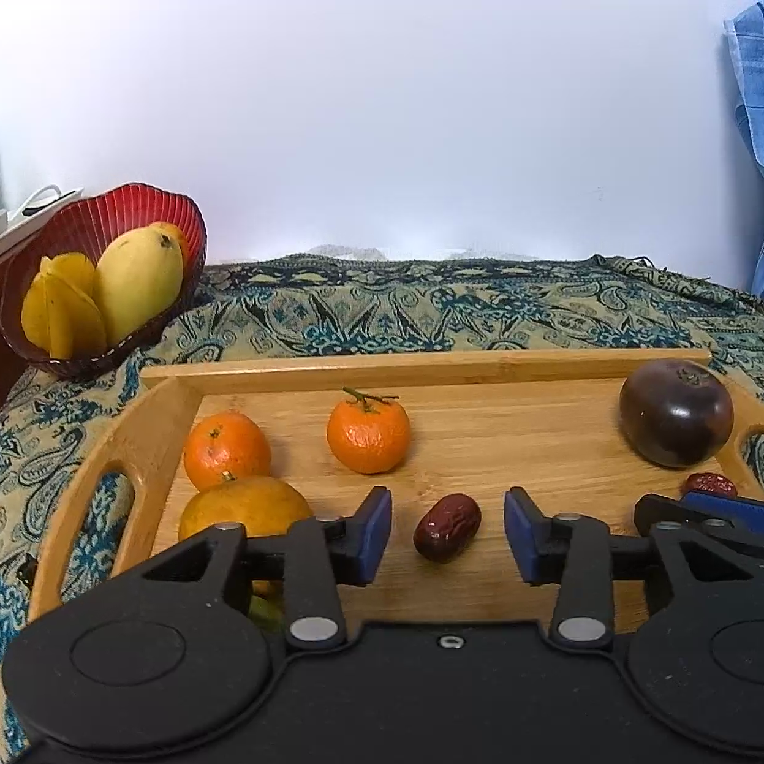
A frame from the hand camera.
Operator: How wide is the red date near (451, 524) where the fingers would close on it, in mm? Use a full sentence.
Robot: The span of the red date near (451, 524) from edge to edge is 21 mm.
Operator: The red bowl vs the red date near (451, 524), which is nearer the lens? Use a full sentence.
Robot: Of the red bowl and the red date near (451, 524), the shallower in depth is the red date.
Operator: How far does the camera sit from the wooden tray, in mm? Use a full sentence.
Robot: The distance from the camera to the wooden tray is 253 mm.
